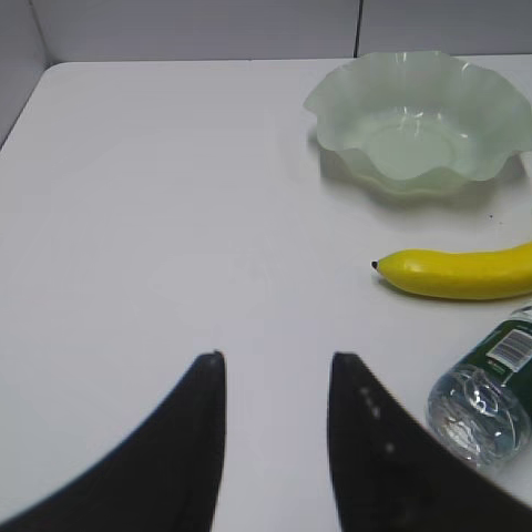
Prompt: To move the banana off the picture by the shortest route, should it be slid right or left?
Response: right

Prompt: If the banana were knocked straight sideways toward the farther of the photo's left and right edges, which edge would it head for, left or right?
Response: left

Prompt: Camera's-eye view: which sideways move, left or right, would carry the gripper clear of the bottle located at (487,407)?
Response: left

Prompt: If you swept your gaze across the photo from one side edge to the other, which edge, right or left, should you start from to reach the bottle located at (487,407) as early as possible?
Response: right

